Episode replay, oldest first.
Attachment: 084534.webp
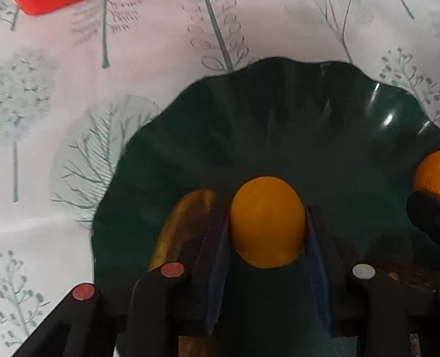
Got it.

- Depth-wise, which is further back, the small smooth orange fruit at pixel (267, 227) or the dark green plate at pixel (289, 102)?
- the dark green plate
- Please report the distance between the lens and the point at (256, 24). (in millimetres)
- 197 mm
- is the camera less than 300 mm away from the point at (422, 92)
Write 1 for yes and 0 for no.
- 1
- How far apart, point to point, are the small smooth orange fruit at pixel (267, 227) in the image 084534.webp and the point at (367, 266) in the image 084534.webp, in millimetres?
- 42 mm
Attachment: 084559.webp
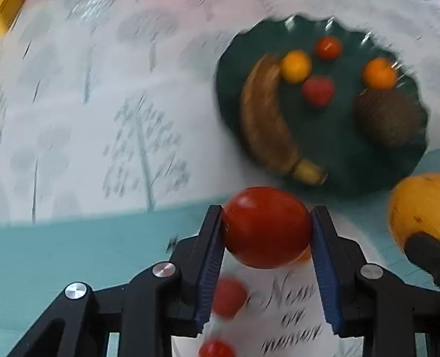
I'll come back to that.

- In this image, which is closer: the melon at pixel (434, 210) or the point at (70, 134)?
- the melon at pixel (434, 210)
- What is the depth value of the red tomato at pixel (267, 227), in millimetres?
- 105 mm
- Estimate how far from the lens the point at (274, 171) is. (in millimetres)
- 242 mm
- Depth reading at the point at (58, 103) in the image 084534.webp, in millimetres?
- 186 mm
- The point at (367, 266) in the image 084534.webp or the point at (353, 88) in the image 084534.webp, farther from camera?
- the point at (353, 88) in the image 084534.webp
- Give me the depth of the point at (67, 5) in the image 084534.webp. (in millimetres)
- 203 mm
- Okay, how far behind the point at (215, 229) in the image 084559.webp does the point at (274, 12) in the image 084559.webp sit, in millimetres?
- 257 mm
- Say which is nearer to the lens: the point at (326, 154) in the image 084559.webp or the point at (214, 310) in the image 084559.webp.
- the point at (214, 310) in the image 084559.webp
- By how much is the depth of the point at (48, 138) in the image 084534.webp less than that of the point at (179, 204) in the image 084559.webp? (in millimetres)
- 84 mm
